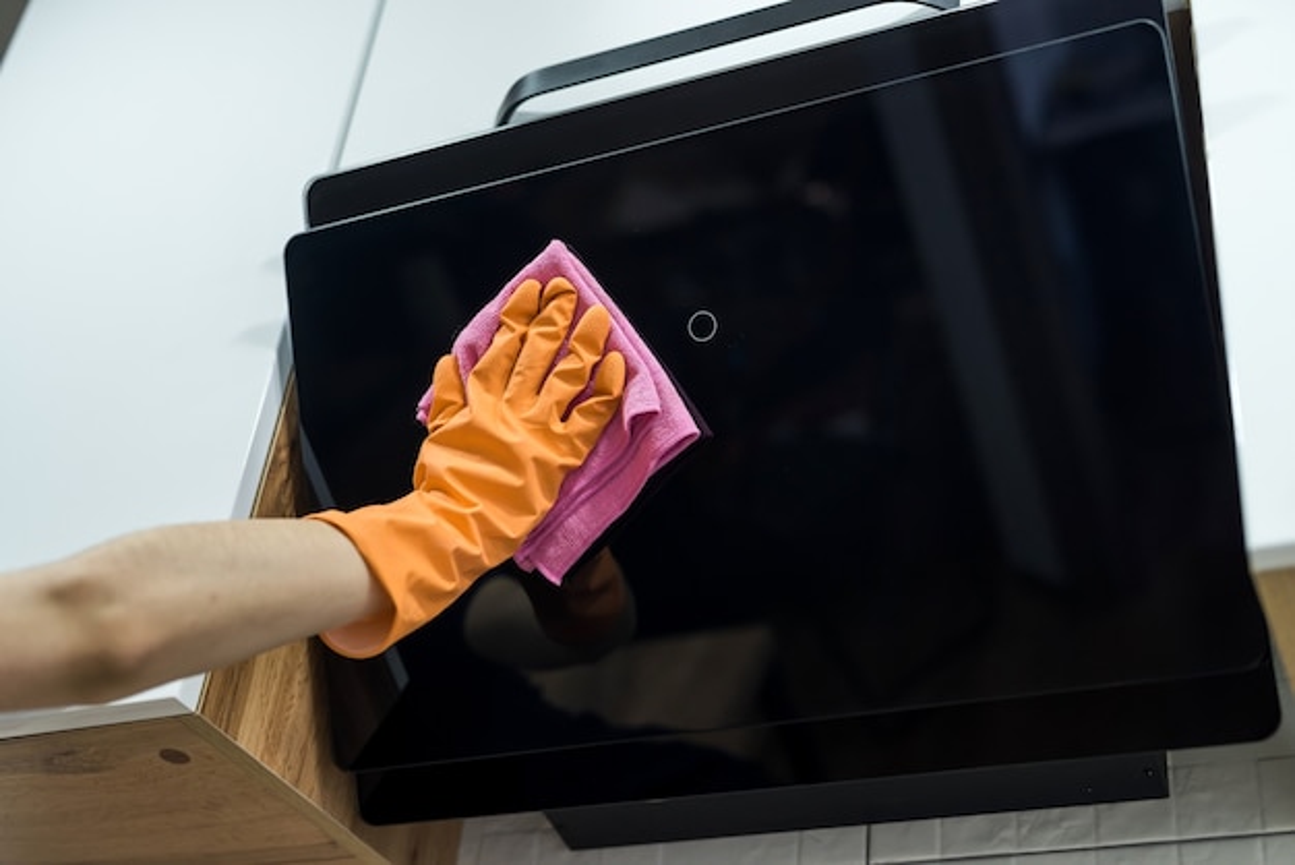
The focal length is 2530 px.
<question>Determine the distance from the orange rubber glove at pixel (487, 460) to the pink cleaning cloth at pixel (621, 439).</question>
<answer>About 9 cm.</answer>
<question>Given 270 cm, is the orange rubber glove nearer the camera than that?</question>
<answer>Yes.</answer>
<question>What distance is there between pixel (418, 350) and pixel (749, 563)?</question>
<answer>About 27 cm.</answer>
